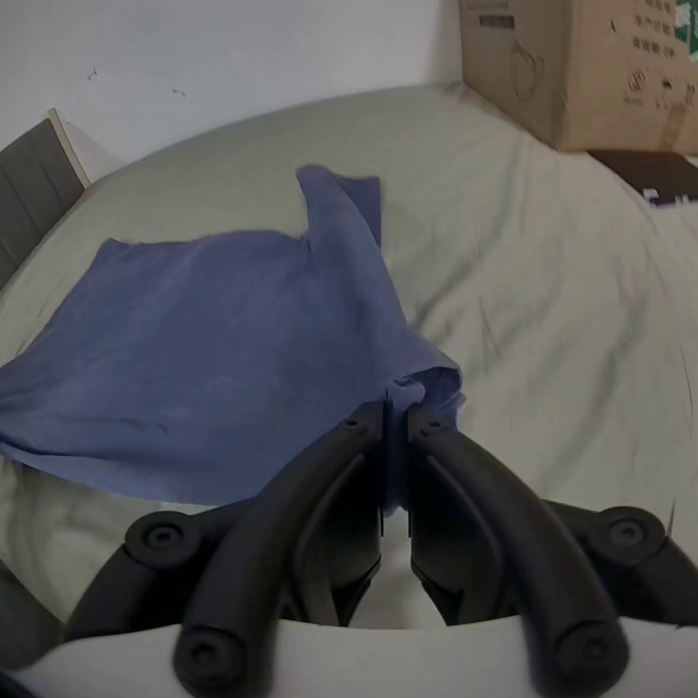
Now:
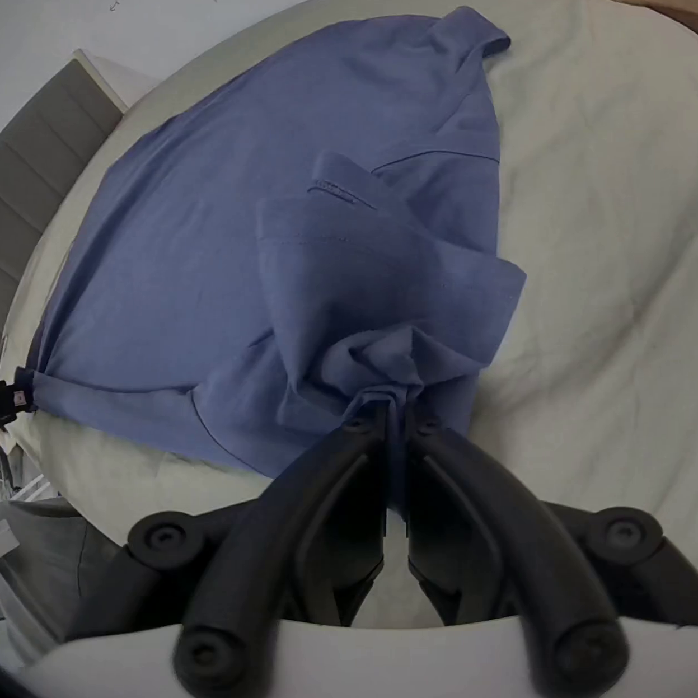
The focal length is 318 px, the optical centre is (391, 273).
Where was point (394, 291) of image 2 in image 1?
hidden
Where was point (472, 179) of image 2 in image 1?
hidden
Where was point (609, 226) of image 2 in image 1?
hidden
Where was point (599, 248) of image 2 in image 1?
hidden
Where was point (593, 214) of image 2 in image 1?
hidden
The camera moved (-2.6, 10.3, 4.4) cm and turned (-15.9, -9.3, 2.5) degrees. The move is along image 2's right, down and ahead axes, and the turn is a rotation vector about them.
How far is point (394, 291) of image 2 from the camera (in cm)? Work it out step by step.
In image 1: hidden, so can't triangulate
Depth by eye: about 12.8 cm
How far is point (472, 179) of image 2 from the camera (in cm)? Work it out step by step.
In image 1: hidden, so can't triangulate
Depth by eye: about 16.5 cm
